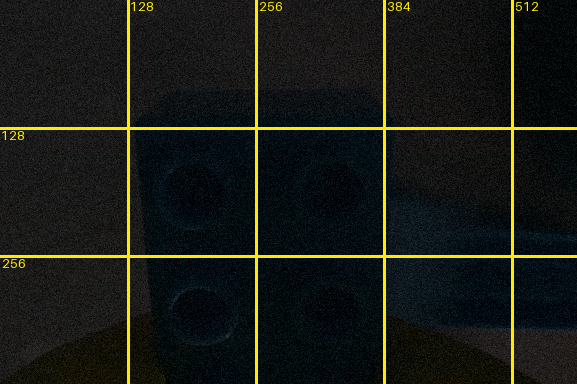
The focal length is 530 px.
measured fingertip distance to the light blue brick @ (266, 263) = 32 millimeters
